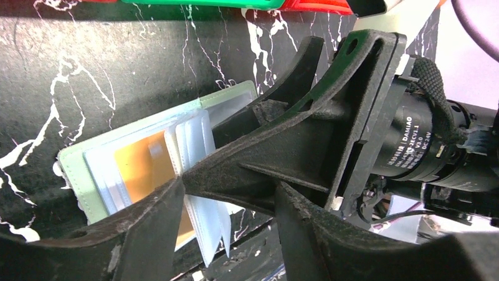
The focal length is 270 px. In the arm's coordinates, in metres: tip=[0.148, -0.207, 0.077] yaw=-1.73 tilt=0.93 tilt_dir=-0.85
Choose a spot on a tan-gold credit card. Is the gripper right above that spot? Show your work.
Tan-gold credit card: at (134, 166)
Where the gripper would land: (226, 184)
Gap right in the image ~ -0.025 m
Gap up in the image ~ 0.002 m
Image right, in the arm's axes = (cos(yaw), sin(yaw)) = (cos(-1.73), sin(-1.73)) = (-0.159, -0.987)
Image up, in the arm's axes = (-sin(yaw), cos(yaw)) = (0.987, -0.159)
Move = gap right * image right + gap up * image up = -0.025 * (-0.159, -0.987) + 0.002 * (0.987, -0.159) = (0.006, 0.024) m
Target = tip + move = (0.148, -0.207) + (0.006, 0.024) = (0.154, -0.183) m
Length of the move = sqrt(0.006**2 + 0.024**2) = 0.025 m
Lined up (within 0.02 m)? 0.025 >= 0.02, so no
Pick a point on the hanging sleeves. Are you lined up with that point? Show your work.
Hanging sleeves: at (212, 227)
Where the gripper would land: (226, 184)
Gap right in the image ~ 0.009 m, after correcting for the viewing angle (in raw pixels, the point is left of the landing spot)
Gap up in the image ~ -0.039 m
Image right, in the arm's axes = (cos(yaw), sin(yaw)) = (cos(-1.73), sin(-1.73)) = (-0.159, -0.987)
Image up, in the arm's axes = (-sin(yaw), cos(yaw)) = (0.987, -0.159)
Move = gap right * image right + gap up * image up = 0.009 * (-0.159, -0.987) + (-0.039) * (0.987, -0.159) = (-0.040, -0.003) m
Target = tip + move = (0.148, -0.207) + (-0.040, -0.003) = (0.108, -0.210) m
Length of the move = sqrt((-0.040)**2 + (-0.003)**2) = 0.040 m
Lined up (within 0.02 m)? 0.040 >= 0.02, so no
